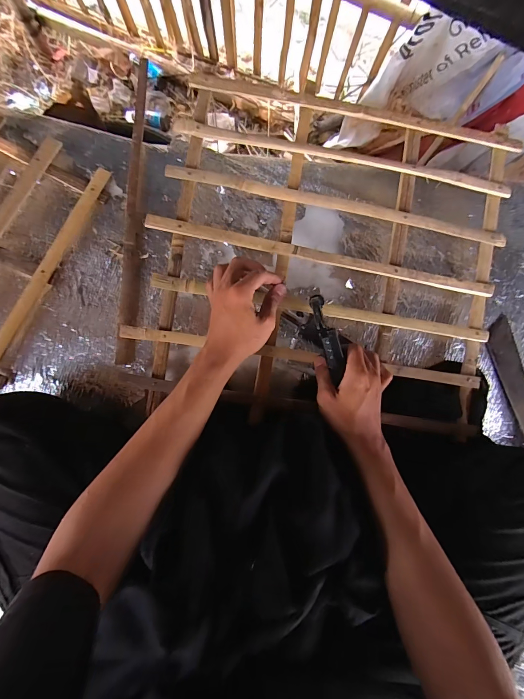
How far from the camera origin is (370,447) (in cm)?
39.2

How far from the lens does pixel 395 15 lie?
0.874 meters

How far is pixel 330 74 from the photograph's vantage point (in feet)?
4.331

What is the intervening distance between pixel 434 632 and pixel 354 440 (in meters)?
0.192

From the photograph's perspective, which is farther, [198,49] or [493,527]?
[198,49]

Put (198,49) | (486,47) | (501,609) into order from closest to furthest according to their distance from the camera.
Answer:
(501,609) < (486,47) < (198,49)

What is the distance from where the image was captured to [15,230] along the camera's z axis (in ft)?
1.679

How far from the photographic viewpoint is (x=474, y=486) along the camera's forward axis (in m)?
0.429

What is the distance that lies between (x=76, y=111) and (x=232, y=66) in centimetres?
84.5

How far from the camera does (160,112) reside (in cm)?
131.9

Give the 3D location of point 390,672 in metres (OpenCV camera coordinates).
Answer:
(0.146, 0.366, 0.359)

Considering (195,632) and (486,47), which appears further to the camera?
(486,47)

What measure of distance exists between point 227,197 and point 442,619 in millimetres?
601

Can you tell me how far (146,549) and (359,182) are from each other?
630mm

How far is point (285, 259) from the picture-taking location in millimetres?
485

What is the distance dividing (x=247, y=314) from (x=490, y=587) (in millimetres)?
427

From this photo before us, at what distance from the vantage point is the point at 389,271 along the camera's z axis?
48.7cm

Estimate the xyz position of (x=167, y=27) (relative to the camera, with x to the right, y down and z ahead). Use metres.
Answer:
(-0.362, -1.234, 1.287)

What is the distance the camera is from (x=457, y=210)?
22.67 inches

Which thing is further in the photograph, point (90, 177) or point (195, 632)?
point (90, 177)

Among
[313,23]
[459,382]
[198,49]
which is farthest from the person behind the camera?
[198,49]

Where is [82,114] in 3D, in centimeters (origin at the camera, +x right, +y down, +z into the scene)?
(-40.4, -53.0, 75.3)

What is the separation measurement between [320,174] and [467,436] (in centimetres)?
48.5
